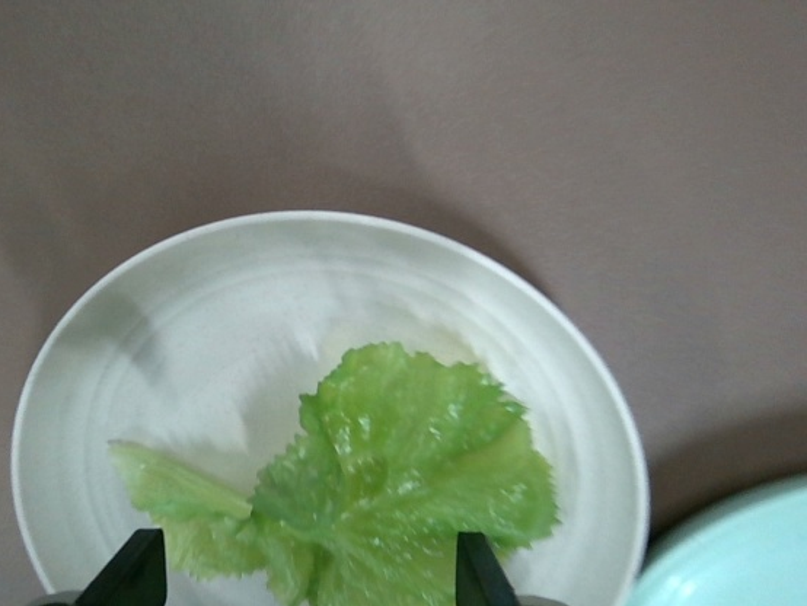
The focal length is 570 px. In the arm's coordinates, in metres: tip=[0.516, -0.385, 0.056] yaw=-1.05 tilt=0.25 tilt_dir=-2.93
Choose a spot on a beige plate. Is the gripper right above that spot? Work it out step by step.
Beige plate: pixel (195, 321)
Where the gripper would land: (328, 476)
Offset right in the image: about -0.047 m
Offset up in the image: about 0.059 m
Image right, in the arm's axes = (cos(yaw), sin(yaw)) = (cos(-1.05), sin(-1.05)) = (0.498, -0.867)
Image up, in the arm's axes = (-sin(yaw), cos(yaw)) = (0.867, 0.498)
Move = offset right * image right + offset up * image up = -0.047 * (0.498, -0.867) + 0.059 * (0.867, 0.498) = (0.028, 0.070) m
New position = tip + move = (0.516, -0.385) + (0.028, 0.070) = (0.544, -0.315) m
Length of the move = sqrt(0.028^2 + 0.070^2) = 0.075 m
Lined up (within 0.02 m)? 0.075 >= 0.02, so no
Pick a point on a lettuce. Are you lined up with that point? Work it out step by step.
Lettuce: pixel (385, 488)
Where the gripper would land: (328, 476)
Offset right in the image: about 0.021 m
Offset up in the image: about -0.005 m
Image right, in the arm's axes = (cos(yaw), sin(yaw)) = (cos(-1.05), sin(-1.05)) = (0.498, -0.867)
Image up, in the arm's axes = (-sin(yaw), cos(yaw)) = (0.867, 0.498)
Move = offset right * image right + offset up * image up = 0.021 * (0.498, -0.867) + (-0.005) * (0.867, 0.498) = (0.006, -0.021) m
New position = tip + move = (0.516, -0.385) + (0.006, -0.021) = (0.522, -0.406) m
Length of the move = sqrt(0.006^2 + (-0.021)^2) = 0.022 m
Lined up (within 0.02 m)? 0.022 >= 0.02, so no
